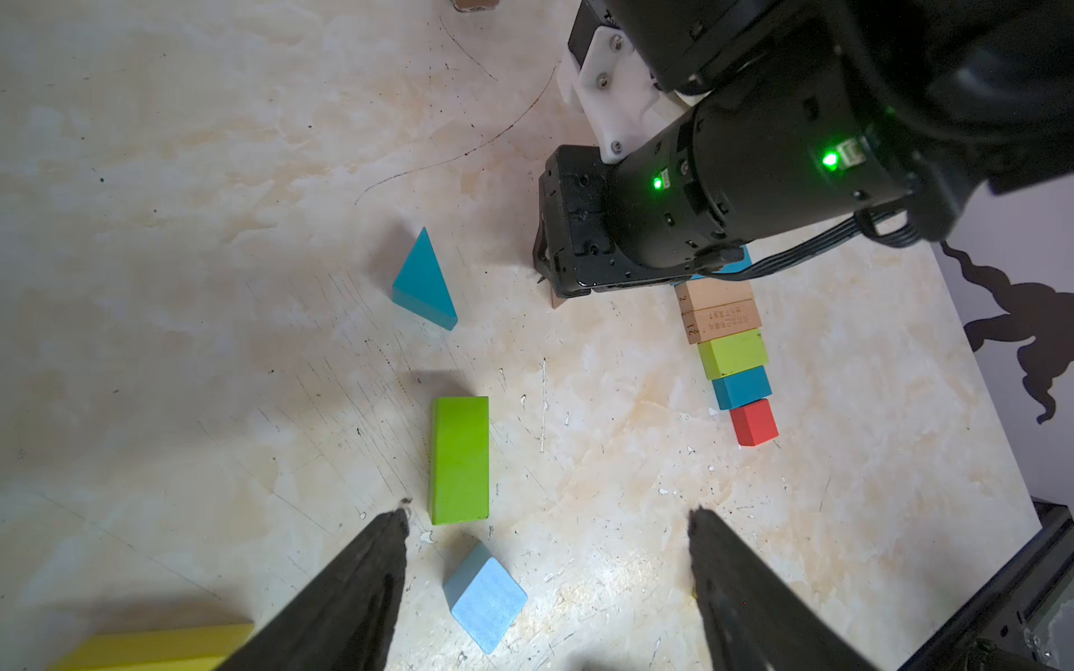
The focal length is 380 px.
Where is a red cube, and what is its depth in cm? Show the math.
Position in the image: (753, 423)
Edges: (735, 430), (774, 418)
Apparent span = sqrt((774 - 735)^2 + (430 - 418)^2) = 41 px
Actual span ≈ 3.4 cm
Distance from the camera = focal length * actual span / apparent span = 380 * 3.4 / 41 = 31.5 cm
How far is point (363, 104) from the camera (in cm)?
25.5
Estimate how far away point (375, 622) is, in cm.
8.5
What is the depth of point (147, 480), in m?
0.17
